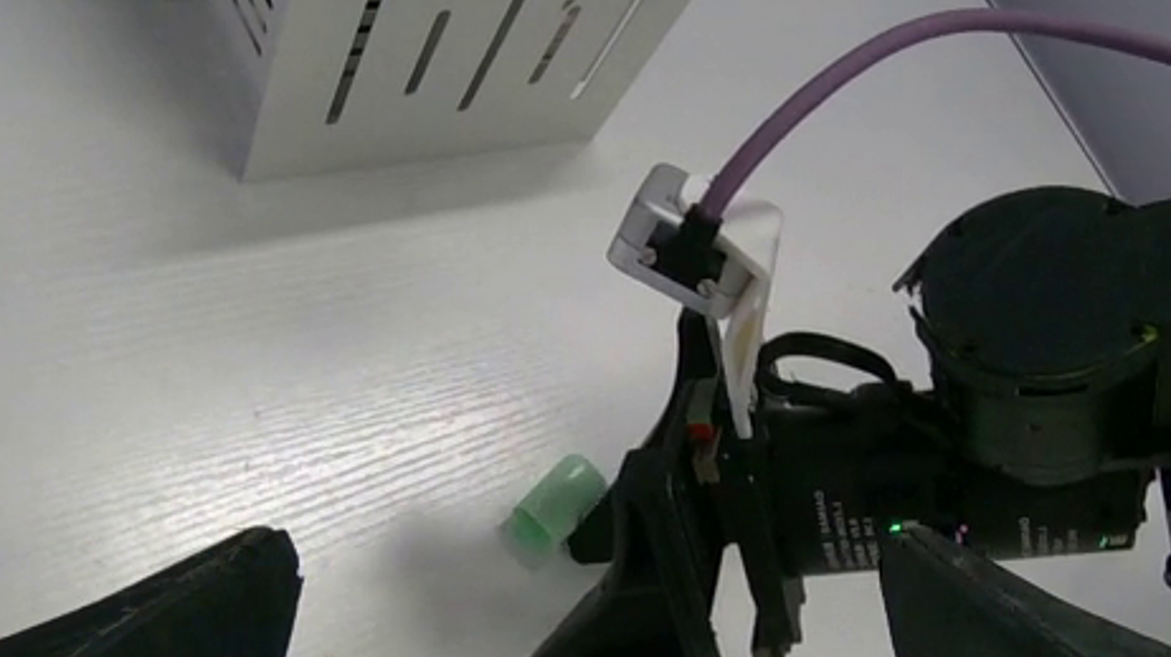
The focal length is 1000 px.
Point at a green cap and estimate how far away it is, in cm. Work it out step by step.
Pixel: (548, 513)
Edges: (514, 549), (595, 468)
Size in the image = sqrt((595 - 514)^2 + (549 - 468)^2) = 115 px
Real size: about 4.9 cm
Distance = focal length * real size / size in the image = 1000 * 4.9 / 115 = 42.6 cm
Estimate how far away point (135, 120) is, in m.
0.401
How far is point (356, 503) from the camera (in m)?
0.381
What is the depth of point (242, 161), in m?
0.417
